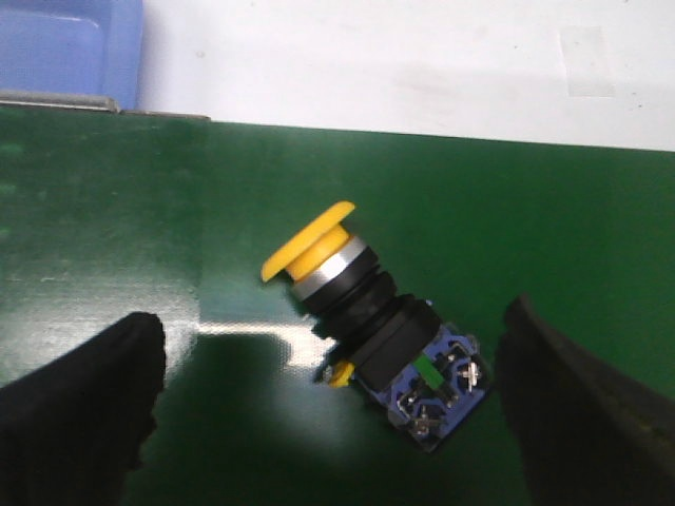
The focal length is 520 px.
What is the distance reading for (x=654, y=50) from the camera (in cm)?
32.8

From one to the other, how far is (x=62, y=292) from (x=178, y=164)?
5.9cm

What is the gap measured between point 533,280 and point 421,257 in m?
0.046

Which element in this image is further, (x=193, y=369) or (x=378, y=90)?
(x=378, y=90)

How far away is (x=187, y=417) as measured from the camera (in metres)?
0.173

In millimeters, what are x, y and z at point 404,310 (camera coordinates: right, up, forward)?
(21, -26, 165)

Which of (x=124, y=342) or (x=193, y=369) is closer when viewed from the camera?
(x=124, y=342)

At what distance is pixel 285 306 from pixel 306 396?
0.106 feet

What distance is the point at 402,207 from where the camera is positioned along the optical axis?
20.2 cm

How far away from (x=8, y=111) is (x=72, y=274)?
6.4 cm

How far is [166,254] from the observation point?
185 mm

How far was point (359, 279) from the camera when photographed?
0.563 feet

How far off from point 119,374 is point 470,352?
113 millimetres

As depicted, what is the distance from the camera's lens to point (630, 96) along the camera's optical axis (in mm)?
316

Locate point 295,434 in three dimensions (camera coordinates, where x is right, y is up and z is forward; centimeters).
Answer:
(-1.5, -7.0, 17.7)

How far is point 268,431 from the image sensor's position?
0.176 metres

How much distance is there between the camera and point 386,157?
20.6 centimetres

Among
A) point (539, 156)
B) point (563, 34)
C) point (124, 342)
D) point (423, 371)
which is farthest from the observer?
point (563, 34)

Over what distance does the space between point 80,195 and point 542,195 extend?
17.7 cm

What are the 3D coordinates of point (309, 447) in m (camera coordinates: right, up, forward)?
(-0.010, -0.074, 0.177)

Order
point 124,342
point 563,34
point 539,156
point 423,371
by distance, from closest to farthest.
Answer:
point 124,342 < point 423,371 < point 539,156 < point 563,34

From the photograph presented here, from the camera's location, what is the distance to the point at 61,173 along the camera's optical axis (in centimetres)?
18.5

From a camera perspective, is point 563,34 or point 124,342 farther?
point 563,34
